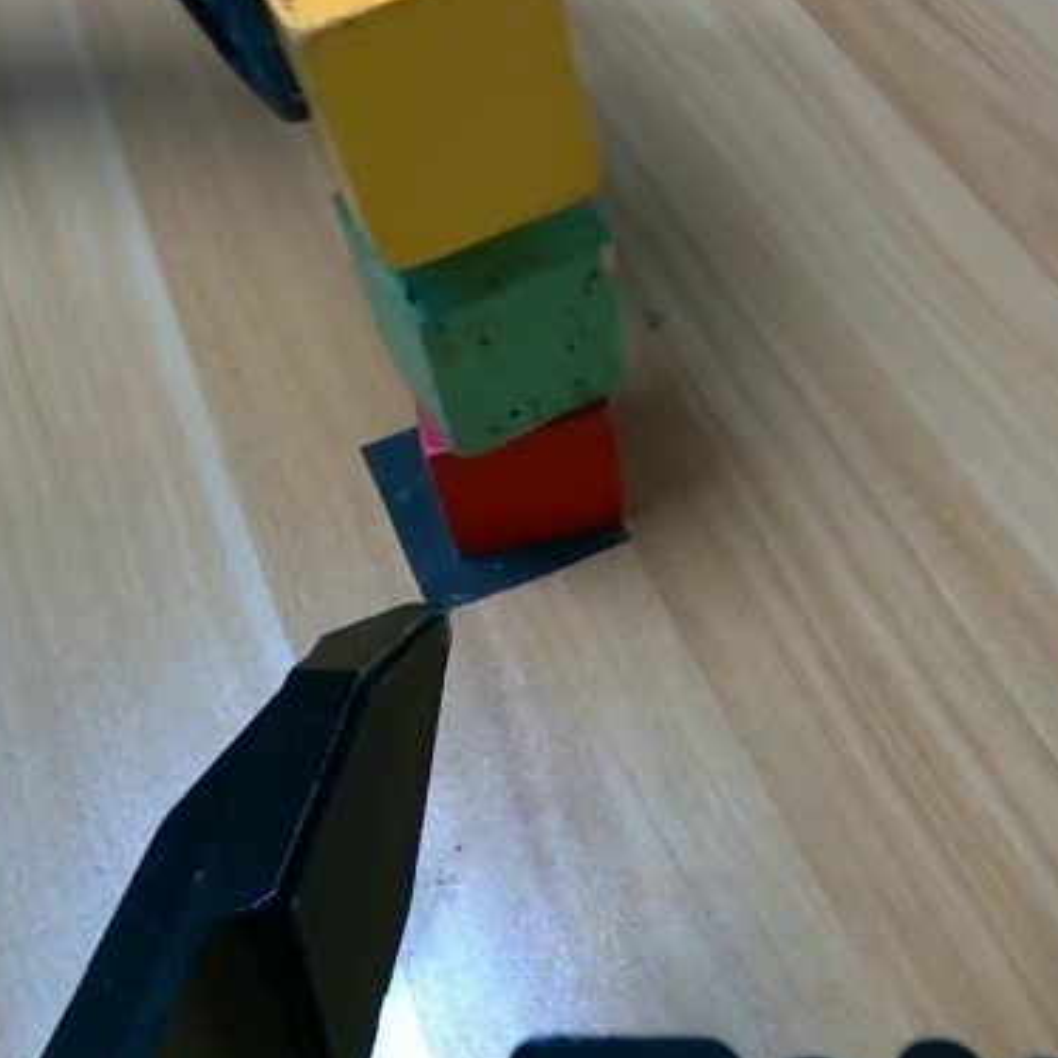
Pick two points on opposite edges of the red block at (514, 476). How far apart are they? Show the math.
Real span ≈ 3.9 cm
Endpoints: (436, 485), (619, 466)
Span in the image = √((619 − 436)² + (485 − 466)²) = 184 px
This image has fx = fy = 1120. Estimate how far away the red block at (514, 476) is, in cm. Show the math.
Distance from the camera = focal length × real span / span in the image = 1120 × 3.9 / 184 = 23.7 cm
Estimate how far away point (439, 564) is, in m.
0.256
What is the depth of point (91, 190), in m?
0.327
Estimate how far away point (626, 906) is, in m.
0.213
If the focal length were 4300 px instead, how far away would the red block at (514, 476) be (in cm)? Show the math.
Distance from the camera = focal length × real span / span in the image = 4300 × 3.9 / 184 = 91.1 cm
